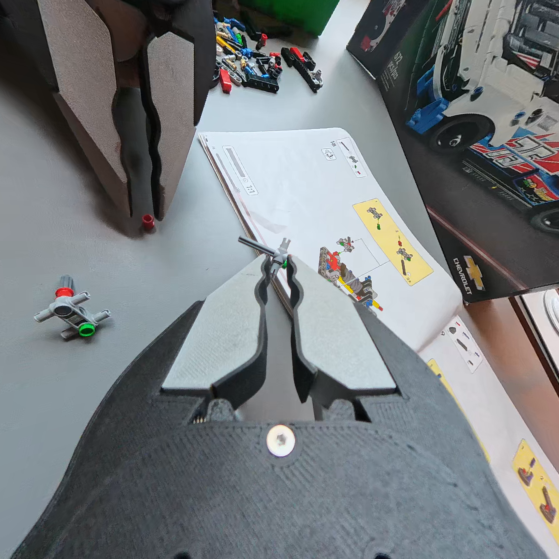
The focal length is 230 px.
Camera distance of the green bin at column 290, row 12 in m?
0.320 m
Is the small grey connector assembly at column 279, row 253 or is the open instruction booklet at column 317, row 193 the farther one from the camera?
the open instruction booklet
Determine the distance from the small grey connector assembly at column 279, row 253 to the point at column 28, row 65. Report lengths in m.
0.234 m
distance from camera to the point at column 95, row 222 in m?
0.156 m
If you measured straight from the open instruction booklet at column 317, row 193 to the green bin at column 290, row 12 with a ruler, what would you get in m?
0.286 m
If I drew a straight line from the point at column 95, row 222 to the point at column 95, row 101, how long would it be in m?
0.071 m
